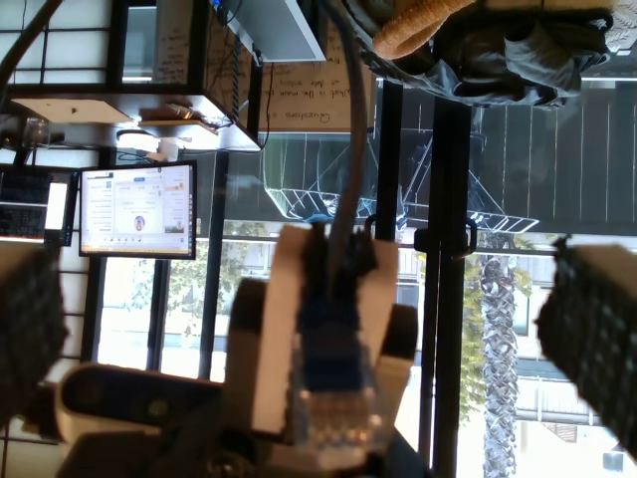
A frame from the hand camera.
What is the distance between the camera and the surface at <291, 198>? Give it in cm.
297.8 cm
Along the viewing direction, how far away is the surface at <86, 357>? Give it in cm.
264.6 cm
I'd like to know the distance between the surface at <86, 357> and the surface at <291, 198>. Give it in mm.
1175 mm
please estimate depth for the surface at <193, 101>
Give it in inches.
63.7 in
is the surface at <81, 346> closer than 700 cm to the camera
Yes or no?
Yes
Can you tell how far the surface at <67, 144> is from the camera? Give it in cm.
218.2 cm
